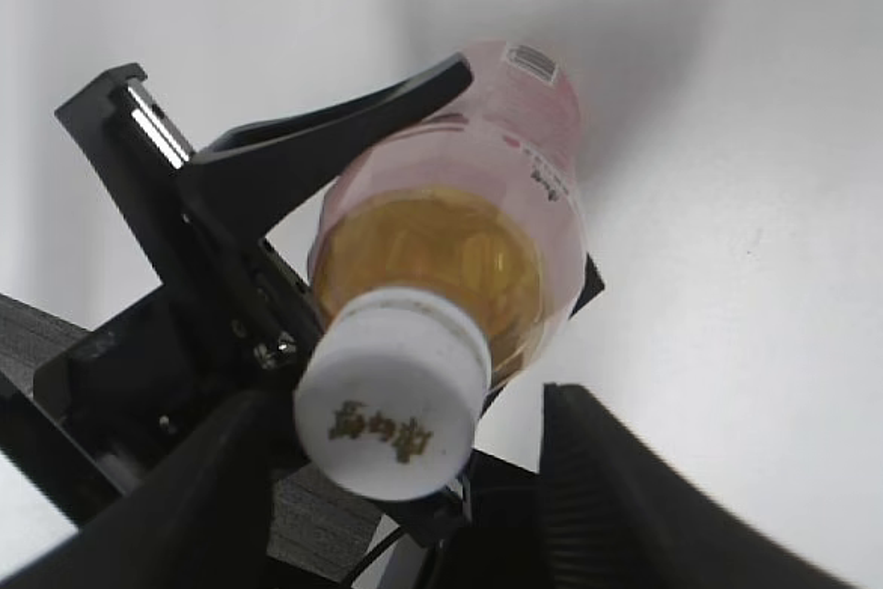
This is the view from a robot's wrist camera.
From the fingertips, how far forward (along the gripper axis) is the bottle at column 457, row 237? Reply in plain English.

Counting only the direction the gripper points, the bottle at column 457, row 237 is ahead of the jaw tips by 0.9in.

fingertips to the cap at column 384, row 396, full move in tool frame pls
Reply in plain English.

In the end effector's own frame, reaching the cap at column 384, row 396 takes a move of 0.1in to the left, 0.6in up and 0.4in back.

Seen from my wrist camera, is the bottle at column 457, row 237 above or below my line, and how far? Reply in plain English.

Viewed through the wrist-mounted camera, the bottle at column 457, row 237 is displaced vertically from the gripper's boresight by 1.1in up.

